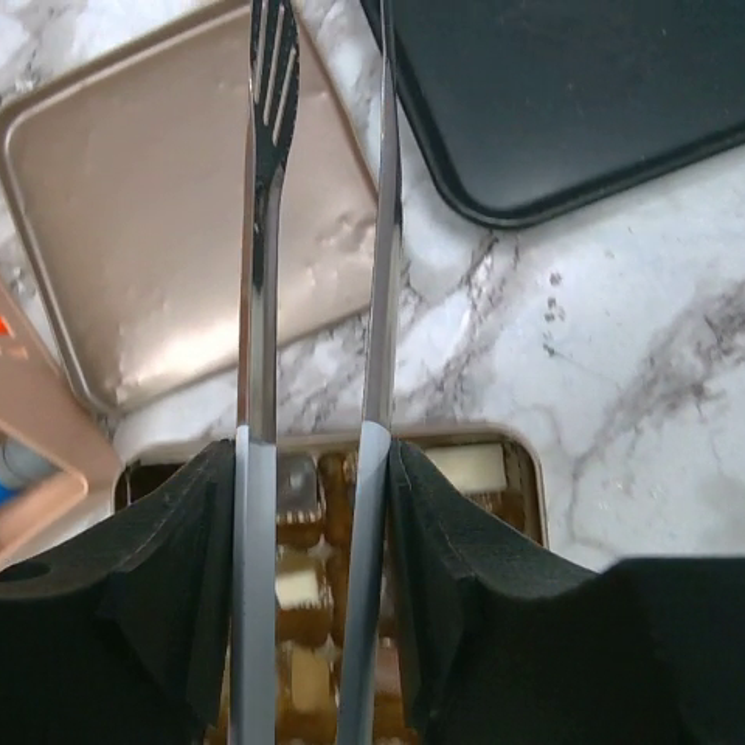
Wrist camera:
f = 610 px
sideways alignment to the black tray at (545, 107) (cm; count right as positive):
+11.0
the black tray ahead of fingertips along the approach axis (cm):
22.1
